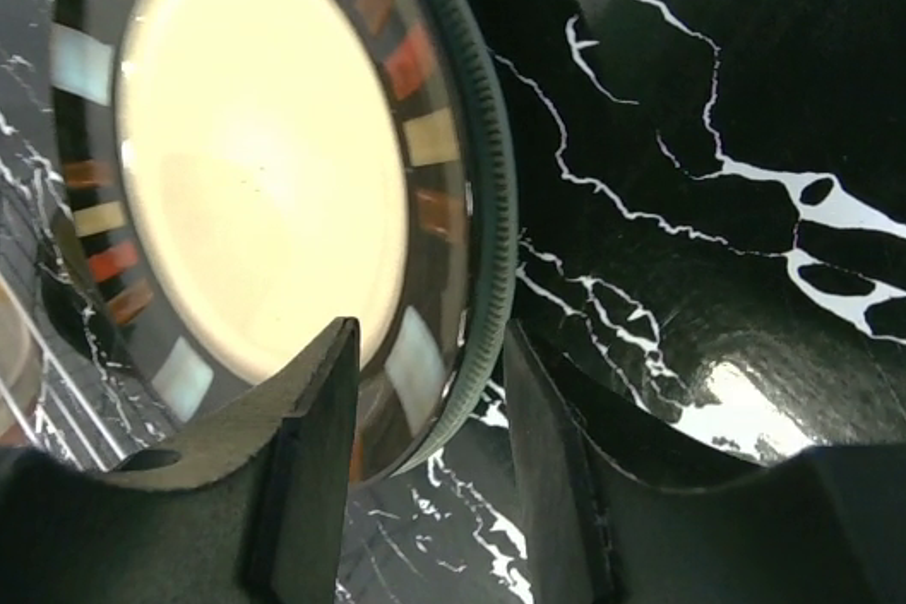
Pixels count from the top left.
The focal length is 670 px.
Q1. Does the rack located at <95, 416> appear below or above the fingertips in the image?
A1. In the image, the rack located at <95, 416> is below the fingertips.

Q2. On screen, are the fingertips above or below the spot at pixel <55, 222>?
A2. The fingertips appear below the spot at pixel <55, 222> in the image.

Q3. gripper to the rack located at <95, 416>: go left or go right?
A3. Looks like left.

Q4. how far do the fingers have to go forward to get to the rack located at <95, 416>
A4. Around 88 millimeters forward.

